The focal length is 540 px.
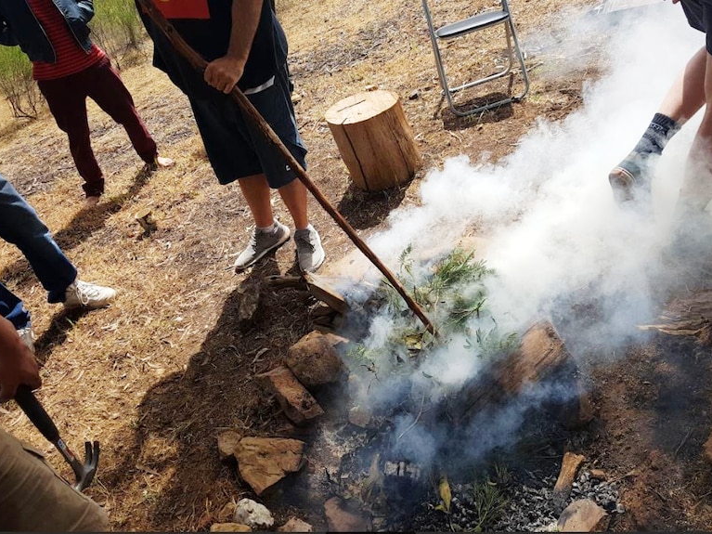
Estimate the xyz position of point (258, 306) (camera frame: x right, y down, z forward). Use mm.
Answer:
(-601, 247, 3329)

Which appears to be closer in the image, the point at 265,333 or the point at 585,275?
the point at 585,275

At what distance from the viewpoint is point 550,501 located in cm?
203

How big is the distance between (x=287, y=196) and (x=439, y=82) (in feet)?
9.04

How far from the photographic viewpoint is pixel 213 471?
2.58m

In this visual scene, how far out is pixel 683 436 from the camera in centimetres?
202

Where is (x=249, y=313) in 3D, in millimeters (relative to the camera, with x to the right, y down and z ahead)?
(-650, 283, 3287)

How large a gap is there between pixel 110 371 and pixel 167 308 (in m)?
0.57

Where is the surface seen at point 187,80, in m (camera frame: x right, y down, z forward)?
(-0.93, -1.03, 3.00)

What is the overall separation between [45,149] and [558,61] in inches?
264

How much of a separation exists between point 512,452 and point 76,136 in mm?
4875

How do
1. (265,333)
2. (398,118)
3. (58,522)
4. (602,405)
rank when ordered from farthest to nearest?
(398,118)
(265,333)
(602,405)
(58,522)

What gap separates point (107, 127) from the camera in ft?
24.7

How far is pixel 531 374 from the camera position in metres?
2.17

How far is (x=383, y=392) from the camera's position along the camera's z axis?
98.2 inches

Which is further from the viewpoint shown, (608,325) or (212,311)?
(212,311)

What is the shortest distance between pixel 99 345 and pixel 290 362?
68.9 inches

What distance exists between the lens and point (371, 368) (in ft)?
8.19

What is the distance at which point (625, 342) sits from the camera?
2.41 metres

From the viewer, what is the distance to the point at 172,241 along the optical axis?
457 centimetres

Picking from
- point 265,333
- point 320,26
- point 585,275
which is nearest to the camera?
point 585,275

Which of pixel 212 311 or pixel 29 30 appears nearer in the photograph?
pixel 212 311

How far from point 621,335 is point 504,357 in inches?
25.4
